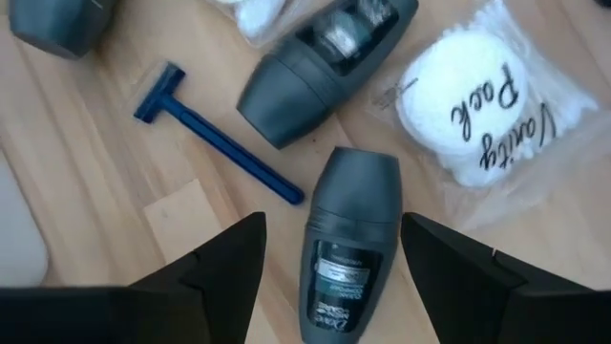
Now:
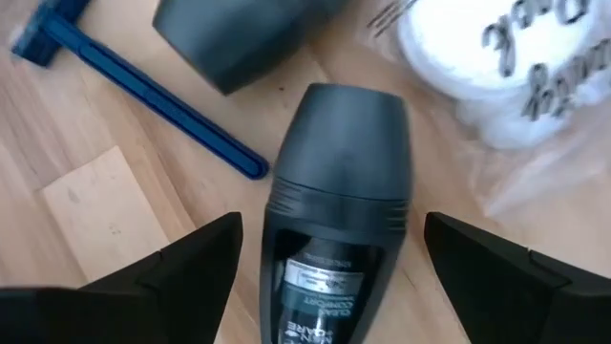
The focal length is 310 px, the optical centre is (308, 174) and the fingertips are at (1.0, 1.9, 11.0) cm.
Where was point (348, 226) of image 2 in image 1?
[360, 238]
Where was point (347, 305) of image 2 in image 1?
[359, 291]
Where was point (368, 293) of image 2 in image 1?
[372, 283]
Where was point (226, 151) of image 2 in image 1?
[275, 184]
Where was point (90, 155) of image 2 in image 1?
[178, 185]
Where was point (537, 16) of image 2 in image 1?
[485, 103]
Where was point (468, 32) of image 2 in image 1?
[441, 111]
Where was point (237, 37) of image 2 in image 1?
[290, 117]
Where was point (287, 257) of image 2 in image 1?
[320, 257]
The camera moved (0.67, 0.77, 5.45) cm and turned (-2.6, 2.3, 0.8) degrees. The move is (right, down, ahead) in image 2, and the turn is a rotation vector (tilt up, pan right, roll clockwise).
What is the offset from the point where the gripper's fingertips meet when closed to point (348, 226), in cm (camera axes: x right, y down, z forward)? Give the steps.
Same point in image 1: (360, 238)
Lens distortion: small
Corrected for the turn = (360, 238) rotated by (2.6, -2.3, -0.8) degrees = (348, 222)
Disparity in y = 222 - 226 = -4 px, too small to triangulate
Depth ~ 8.9 cm
Right of the camera = (x - centre x) * depth / focal length = (348 - 308) * 8.9 / 310 = 1.1 cm
Down from the camera = (y - centre y) * depth / focal length = (226 - 174) * 8.9 / 310 = 1.5 cm
From the fingertips = (right, down, depth) - fingertips = (1.1, 1.5, 8.9) - (1.0, 1.9, 11.0) = (0.1, -0.4, -2.1) cm
Between the fingers? maybe
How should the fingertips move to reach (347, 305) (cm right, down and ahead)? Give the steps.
Same point in image 1: (359, 291)
Lens distortion: small
Corrected for the turn = (359, 291) rotated by (2.6, -2.3, -0.8) degrees = (347, 274)
Disparity in y = 274 - 305 = -31 px
Pixels from centre = 274 - 174 = 100 px
Depth = (focal length * move down - pixels from centre * move ahead) / disparity = (310 * 0.77 - 100 * 5.45) / (-31) = (238.7 - 545) / (-31) = -306.3 / (-31) = 9.9 cm
Right of the camera = (x - centre x) * depth / focal length = (347 - 308) * 9.9 / 310 = 1.2 cm
Down from the camera = (y - centre y) * depth / focal length = (305 - 174) * 9.9 / 310 = 4.2 cm
From the fingertips = (right, down, depth) - fingertips = (1.2, 4.2, 9.9) - (1.0, 1.9, 11.0) = (0.2, 2.3, -1.1) cm
Between the fingers? maybe
